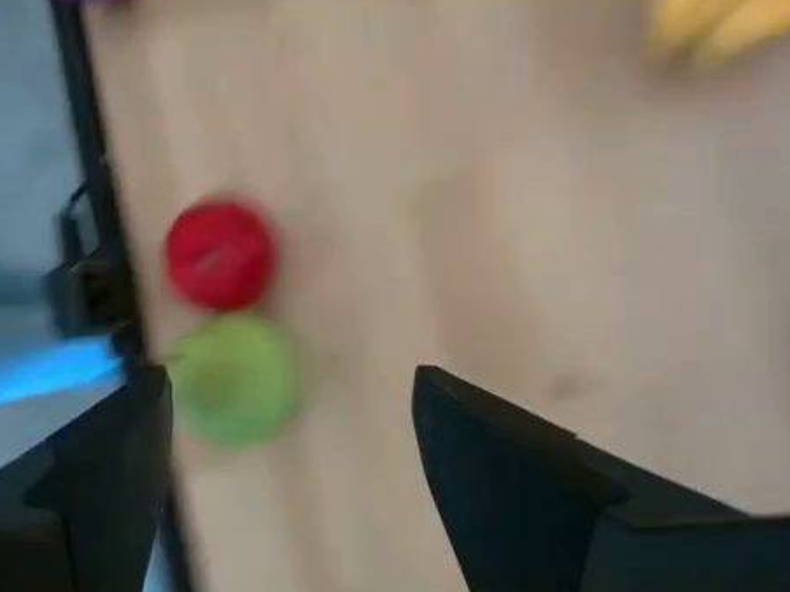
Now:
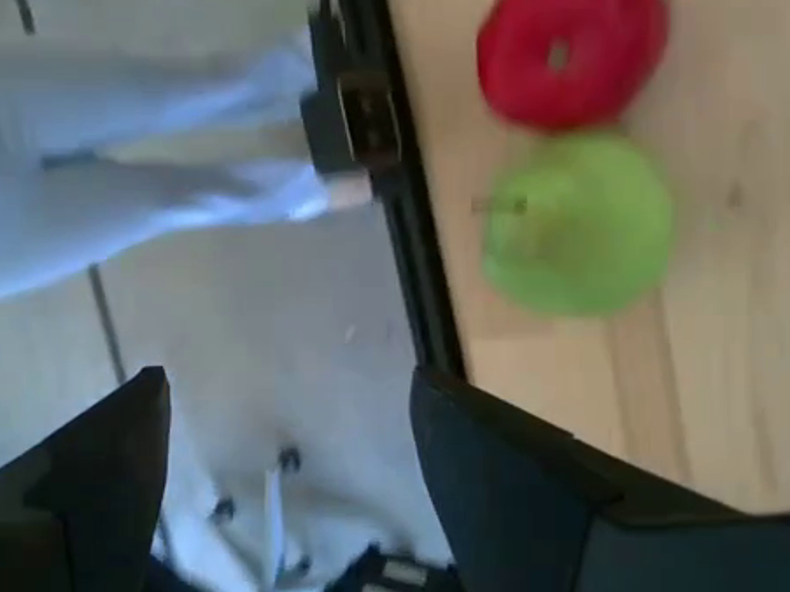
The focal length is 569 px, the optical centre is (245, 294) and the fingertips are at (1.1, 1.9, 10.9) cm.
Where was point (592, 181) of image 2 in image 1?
[248, 345]
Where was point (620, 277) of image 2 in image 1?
[263, 411]
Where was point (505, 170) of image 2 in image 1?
[193, 335]
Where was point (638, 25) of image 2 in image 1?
[257, 248]
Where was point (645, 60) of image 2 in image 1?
[267, 269]
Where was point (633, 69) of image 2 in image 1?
[258, 274]
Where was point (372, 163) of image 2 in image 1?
[103, 329]
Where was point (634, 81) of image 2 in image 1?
[262, 282]
